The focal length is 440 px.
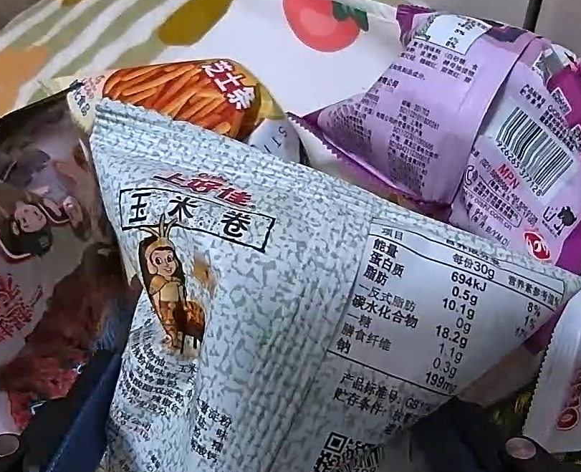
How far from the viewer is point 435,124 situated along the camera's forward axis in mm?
129

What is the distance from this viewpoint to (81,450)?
7.1cm

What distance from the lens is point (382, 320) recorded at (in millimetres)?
74

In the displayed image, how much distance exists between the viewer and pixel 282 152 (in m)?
0.16

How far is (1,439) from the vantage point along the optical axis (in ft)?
0.21

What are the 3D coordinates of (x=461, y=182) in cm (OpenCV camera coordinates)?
(5.3, -1.6, 12.9)

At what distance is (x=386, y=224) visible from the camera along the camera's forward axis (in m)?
0.08

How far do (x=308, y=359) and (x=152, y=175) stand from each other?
0.04 meters

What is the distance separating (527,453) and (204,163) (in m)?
0.08

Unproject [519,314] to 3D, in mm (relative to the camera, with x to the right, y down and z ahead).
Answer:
(44, 15, 77)

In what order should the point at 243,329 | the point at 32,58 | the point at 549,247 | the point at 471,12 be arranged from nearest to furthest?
the point at 243,329
the point at 549,247
the point at 471,12
the point at 32,58

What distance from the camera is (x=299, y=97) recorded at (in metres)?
0.25

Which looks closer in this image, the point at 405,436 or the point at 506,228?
the point at 405,436

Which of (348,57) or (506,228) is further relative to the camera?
(348,57)

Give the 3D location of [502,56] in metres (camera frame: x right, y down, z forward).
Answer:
(0.068, -0.057, 0.121)

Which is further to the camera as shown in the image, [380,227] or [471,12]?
[471,12]

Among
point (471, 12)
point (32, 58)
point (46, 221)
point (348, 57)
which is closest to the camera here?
point (46, 221)

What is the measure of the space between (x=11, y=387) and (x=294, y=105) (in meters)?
0.21

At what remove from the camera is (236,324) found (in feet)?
0.23

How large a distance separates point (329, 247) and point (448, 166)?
74mm

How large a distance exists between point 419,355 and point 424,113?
0.08 metres

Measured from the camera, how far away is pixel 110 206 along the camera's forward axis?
0.269ft

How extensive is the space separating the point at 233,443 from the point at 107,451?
3.3cm
